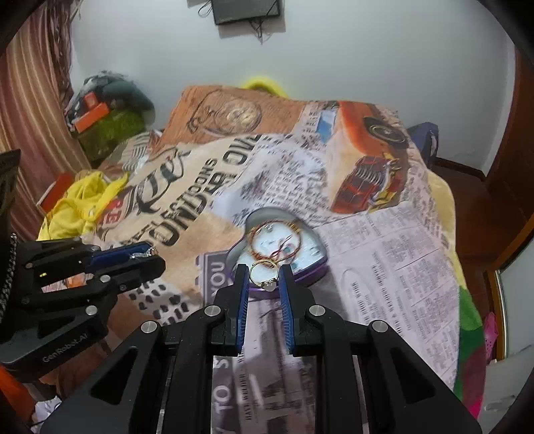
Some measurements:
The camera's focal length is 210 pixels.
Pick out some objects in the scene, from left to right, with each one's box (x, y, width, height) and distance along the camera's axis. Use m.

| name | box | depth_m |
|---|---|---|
| heart-shaped metal tin | [225, 207, 103, 92] | 0.182 |
| yellow cloth | [242, 76, 46, 22] | 1.106 |

